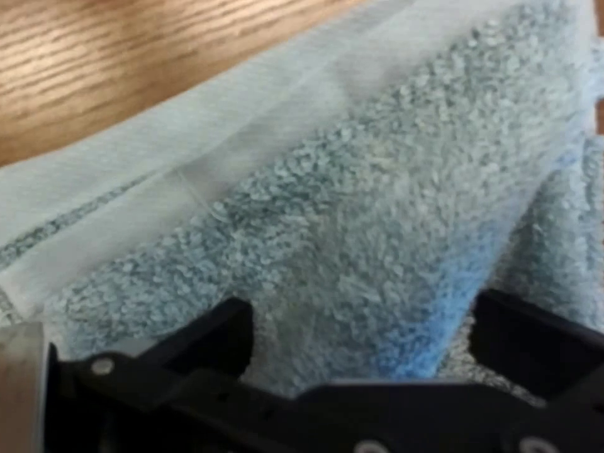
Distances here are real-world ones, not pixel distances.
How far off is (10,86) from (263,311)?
0.10 m

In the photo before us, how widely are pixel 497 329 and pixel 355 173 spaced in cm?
5.9

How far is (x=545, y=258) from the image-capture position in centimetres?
14.6

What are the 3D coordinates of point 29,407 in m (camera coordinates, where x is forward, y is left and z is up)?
(0.080, 0.049, -0.033)

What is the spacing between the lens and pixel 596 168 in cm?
14.4

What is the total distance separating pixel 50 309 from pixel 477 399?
0.11m

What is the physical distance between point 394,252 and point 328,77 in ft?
0.18

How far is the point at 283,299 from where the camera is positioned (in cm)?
14.0

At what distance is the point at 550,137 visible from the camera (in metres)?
0.14

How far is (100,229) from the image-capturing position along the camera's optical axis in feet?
0.43

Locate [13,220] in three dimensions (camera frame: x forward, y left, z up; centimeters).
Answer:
(12.7, 8.3, 0.2)

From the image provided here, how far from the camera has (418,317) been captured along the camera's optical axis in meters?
0.14

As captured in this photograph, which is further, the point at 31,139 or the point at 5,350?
the point at 31,139

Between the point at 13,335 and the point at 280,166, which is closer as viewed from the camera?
the point at 13,335

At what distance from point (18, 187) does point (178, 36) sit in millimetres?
63

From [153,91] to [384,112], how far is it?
6.7cm

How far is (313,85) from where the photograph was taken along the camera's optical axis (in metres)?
0.13

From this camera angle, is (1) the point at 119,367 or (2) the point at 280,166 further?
(2) the point at 280,166

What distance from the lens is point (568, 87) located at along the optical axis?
0.14 metres

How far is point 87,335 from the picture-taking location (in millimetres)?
131

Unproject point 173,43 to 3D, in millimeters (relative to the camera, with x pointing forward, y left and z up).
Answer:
(130, 37, 52)
